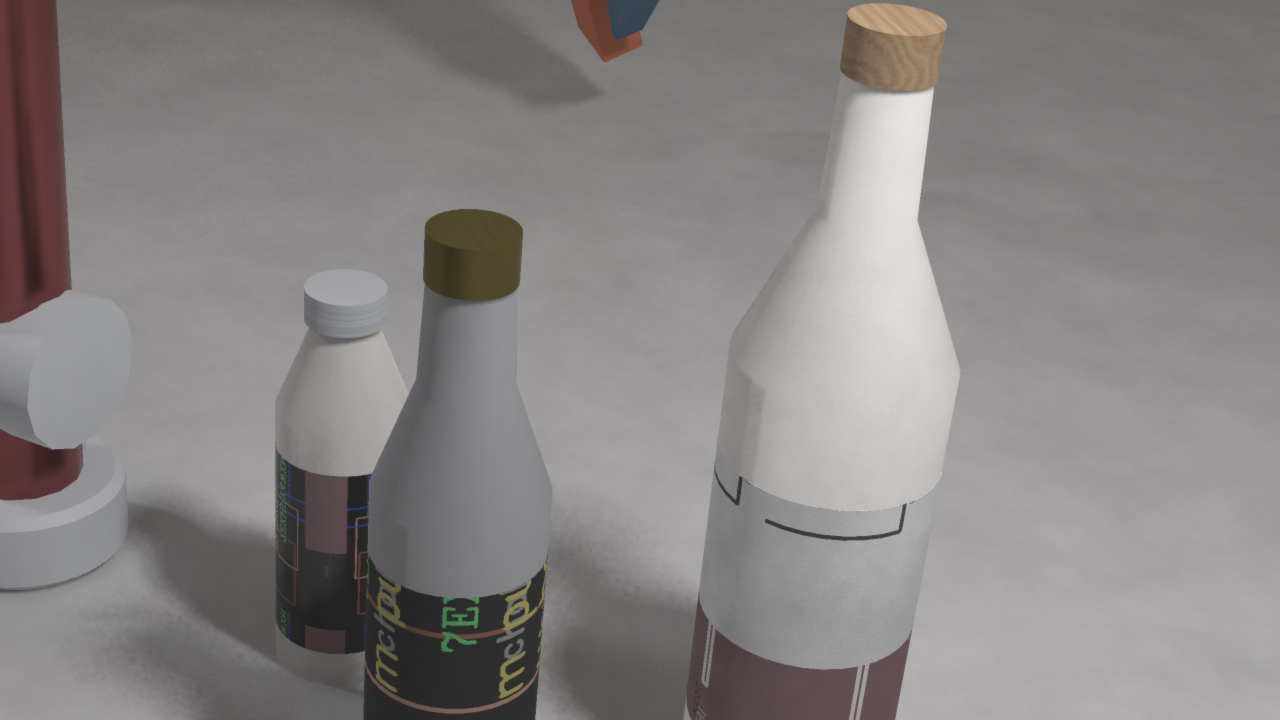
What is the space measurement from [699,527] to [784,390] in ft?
0.916

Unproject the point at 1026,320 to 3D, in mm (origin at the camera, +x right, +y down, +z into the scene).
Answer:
(220, -22, 1091)

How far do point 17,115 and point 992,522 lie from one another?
0.469 meters

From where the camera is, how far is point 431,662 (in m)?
0.626

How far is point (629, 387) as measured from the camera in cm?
98.2

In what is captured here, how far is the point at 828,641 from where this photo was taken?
638mm

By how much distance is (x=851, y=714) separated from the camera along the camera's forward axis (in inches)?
25.85

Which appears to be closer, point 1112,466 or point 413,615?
point 413,615

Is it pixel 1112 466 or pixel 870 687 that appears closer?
pixel 870 687

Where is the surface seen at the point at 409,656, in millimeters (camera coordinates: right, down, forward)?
(-75, 97, 627)

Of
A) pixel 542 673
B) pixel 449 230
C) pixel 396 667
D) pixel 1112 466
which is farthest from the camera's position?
pixel 1112 466

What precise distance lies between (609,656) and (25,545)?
0.240 m

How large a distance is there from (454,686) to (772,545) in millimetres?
114

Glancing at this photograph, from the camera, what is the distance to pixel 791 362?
601 millimetres

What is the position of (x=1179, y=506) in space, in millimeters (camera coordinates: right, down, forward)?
(260, 71, 925)

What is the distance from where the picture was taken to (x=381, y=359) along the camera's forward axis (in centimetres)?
70.3

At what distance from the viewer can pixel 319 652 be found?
74.4 cm

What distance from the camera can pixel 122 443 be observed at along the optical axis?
89.3cm

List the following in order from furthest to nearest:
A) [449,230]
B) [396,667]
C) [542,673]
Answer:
1. [542,673]
2. [396,667]
3. [449,230]

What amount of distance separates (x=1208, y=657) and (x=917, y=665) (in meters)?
0.130

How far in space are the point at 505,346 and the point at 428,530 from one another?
0.064m

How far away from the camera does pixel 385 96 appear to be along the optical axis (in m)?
1.313
